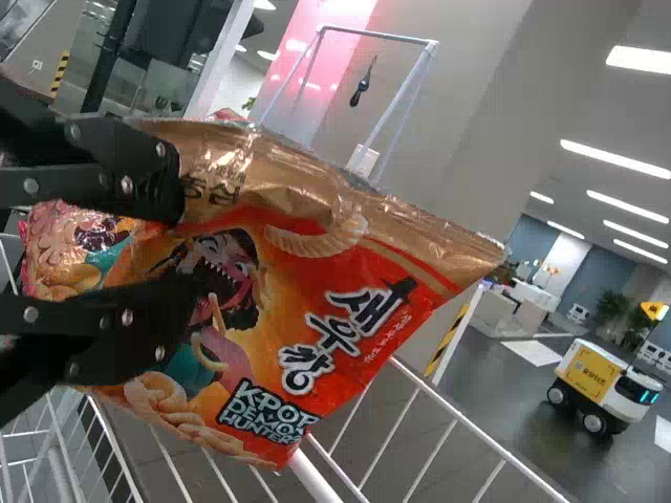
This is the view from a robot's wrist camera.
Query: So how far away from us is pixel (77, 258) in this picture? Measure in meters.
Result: The depth is 0.282 meters.
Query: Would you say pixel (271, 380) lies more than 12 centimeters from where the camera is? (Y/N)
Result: Y
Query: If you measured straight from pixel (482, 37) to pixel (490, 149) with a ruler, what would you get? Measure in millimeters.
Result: I get 372 millimeters.
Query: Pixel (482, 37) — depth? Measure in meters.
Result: Roughly 1.363 meters from the viewpoint.
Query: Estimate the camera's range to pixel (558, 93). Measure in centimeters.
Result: Somewhere near 161.5 centimeters.
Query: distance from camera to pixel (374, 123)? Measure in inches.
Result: 62.7 inches, roughly.
